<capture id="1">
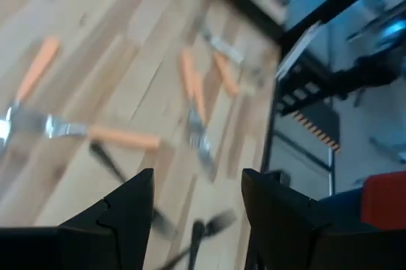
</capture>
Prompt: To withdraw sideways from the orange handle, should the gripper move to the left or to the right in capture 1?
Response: right

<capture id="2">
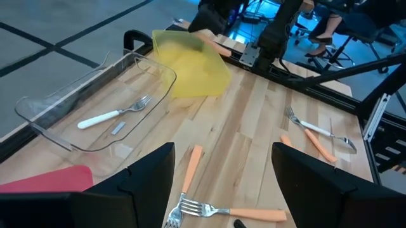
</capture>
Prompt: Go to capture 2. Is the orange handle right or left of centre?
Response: right

